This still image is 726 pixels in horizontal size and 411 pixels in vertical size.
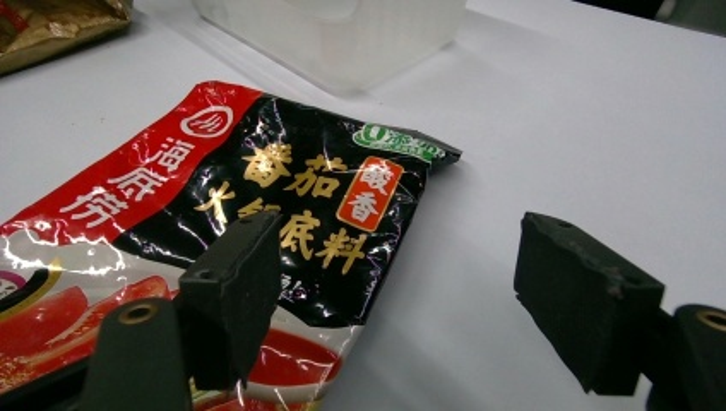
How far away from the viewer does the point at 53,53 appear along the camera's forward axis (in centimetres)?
29.2

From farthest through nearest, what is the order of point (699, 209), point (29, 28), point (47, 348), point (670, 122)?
point (29, 28) → point (670, 122) → point (699, 209) → point (47, 348)

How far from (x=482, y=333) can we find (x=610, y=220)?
91 mm

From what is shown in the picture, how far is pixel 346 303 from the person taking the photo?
12.8cm

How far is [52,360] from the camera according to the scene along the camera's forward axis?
10.7cm

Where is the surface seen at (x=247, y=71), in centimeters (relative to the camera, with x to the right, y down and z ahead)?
(-8.5, -9.9, 27.5)

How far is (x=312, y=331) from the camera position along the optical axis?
121 mm

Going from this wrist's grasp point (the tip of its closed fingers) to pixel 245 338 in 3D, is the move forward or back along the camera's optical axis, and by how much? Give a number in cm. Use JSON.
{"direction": "back", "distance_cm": 4.0}

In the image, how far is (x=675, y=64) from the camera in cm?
26.9

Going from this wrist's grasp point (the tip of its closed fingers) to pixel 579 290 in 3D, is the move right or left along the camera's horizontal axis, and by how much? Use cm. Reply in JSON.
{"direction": "right", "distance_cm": 3.5}

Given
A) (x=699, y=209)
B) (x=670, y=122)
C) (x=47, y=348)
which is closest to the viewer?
(x=47, y=348)

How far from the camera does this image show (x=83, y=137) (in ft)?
0.752

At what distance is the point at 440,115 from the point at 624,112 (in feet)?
0.381

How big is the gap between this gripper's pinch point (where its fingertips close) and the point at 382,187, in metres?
0.043

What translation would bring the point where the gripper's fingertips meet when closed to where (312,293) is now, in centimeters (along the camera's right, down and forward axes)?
(-2.6, 2.5, 1.9)

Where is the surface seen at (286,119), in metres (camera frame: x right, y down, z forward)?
(-0.037, -0.042, 0.182)

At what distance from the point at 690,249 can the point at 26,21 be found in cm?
45.6

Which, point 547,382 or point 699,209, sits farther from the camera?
point 699,209

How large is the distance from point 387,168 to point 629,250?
0.115 meters

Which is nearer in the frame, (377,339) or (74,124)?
(377,339)

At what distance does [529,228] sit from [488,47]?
0.246 m

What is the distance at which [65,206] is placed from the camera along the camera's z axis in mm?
147

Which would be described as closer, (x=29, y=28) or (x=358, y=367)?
(x=358, y=367)

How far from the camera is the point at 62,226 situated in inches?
5.59

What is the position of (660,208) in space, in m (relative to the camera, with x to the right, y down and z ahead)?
(0.146, 0.001, 0.181)

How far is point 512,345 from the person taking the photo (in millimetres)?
140

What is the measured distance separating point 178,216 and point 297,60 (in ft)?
0.483
